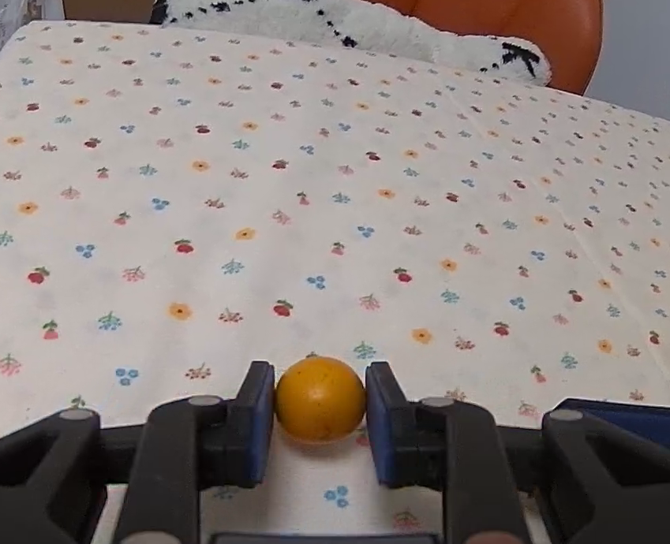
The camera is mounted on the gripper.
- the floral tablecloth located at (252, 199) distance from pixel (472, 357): 11.1 centimetres
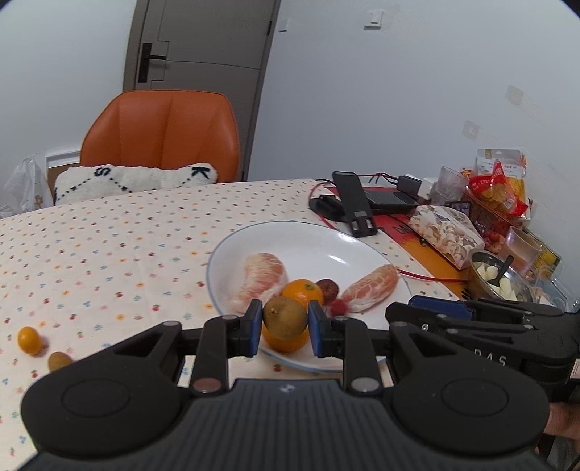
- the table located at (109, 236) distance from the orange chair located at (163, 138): 49.6 centimetres
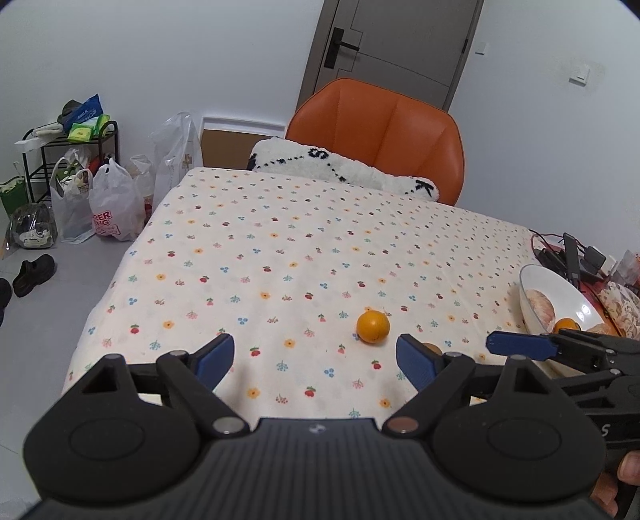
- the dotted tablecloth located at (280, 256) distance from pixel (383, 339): 12.2 centimetres
